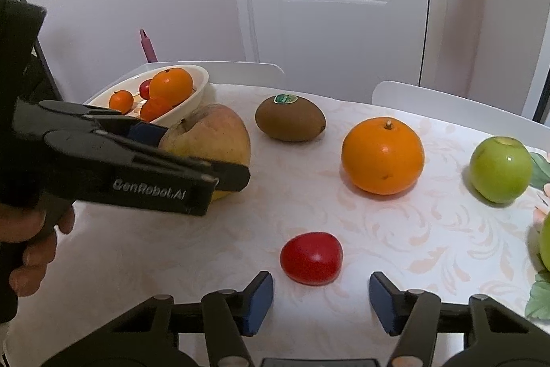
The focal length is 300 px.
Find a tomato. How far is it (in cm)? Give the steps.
Pixel: (310, 257)
Edges: (279, 259), (342, 259)
Apparent span = 342 − 279 = 63 px
Physical span ≈ 3.6 cm
Depth = focal length × physical span / apparent span = 300 × 3.6 / 63 = 17.1 cm
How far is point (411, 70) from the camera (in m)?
1.052
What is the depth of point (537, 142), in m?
0.240
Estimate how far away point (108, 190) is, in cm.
9.3
